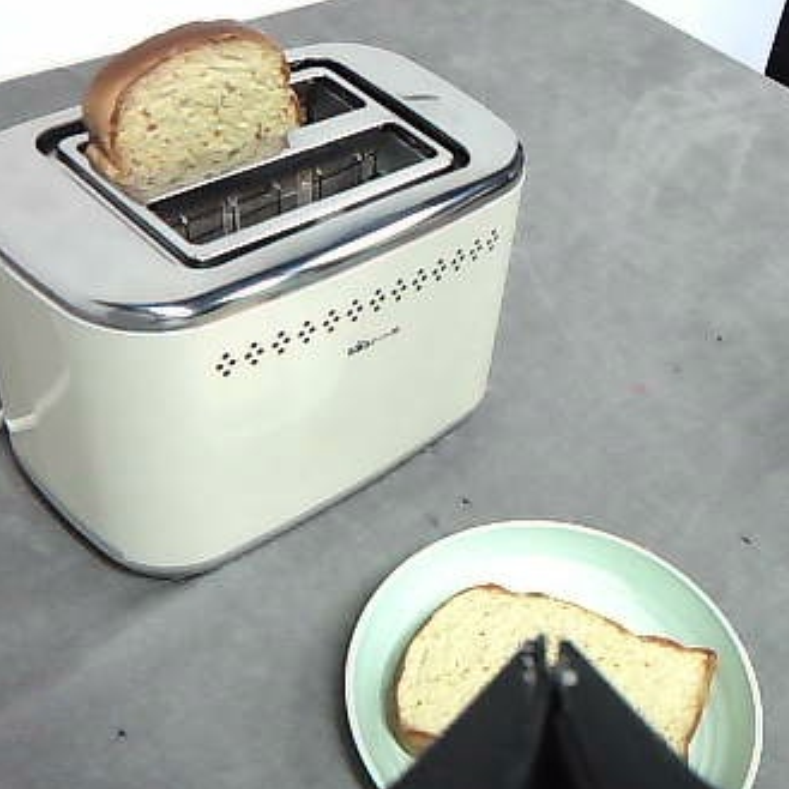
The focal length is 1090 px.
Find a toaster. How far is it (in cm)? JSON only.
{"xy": [224, 348], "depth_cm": 44.3}
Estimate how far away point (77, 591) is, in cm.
53.1
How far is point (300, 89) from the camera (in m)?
0.55
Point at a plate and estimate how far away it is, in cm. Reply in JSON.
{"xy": [595, 569], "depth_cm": 58.7}
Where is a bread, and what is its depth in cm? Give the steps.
Location: (197, 101)
Opposite edges: (89, 137), (287, 71)
Size in the image = sqrt((287 - 89)^2 + (137 - 71)^2) = 209 px
Actual size ≈ 9.7 cm
Depth = focal length * actual size / size in the image = 1090 * 9.7 / 209 = 50.6 cm
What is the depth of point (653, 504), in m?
0.64
